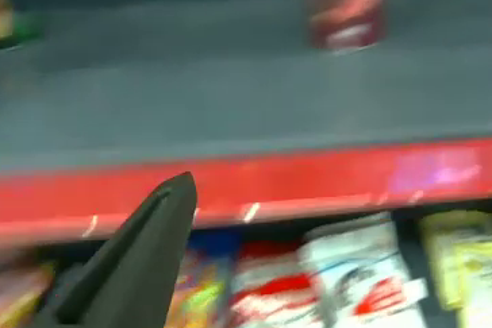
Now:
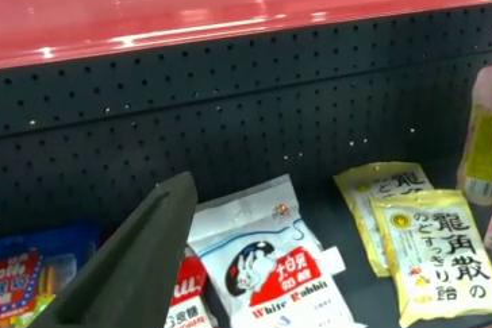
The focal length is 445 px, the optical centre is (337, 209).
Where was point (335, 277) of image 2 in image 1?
[419, 302]
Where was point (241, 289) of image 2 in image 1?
[348, 302]
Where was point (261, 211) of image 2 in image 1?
[368, 242]
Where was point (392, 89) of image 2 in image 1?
hidden
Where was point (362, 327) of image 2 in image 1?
out of view
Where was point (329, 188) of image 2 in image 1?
[417, 227]
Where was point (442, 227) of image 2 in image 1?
out of view
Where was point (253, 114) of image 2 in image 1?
hidden
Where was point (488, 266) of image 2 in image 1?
out of view
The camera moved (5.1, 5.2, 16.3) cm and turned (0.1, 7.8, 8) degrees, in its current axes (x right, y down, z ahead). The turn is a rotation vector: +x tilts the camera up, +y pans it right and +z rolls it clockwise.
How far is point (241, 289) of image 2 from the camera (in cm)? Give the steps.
Match in image 1: (348, 302)
Lens distortion: small
With the camera's turn undone = (348, 302) rotated by (-0.1, -7.8, -8) degrees = (300, 305)
Parallax in x = 300 - 241 = 59 px
Pixels from centre = 300 - 337 = -37 px
Depth = (focal length * move right - pixels from centre * move ahead) / parallax = (445 * 5.1 - (-37) * 16.3) / 59 = (2269.5 - (-603.1)) / 59 = 2872.6 / 59 = 48.7 cm
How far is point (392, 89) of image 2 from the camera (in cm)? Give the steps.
Match in image 1: hidden, so can't triangulate
Estimated depth: about 60.8 cm
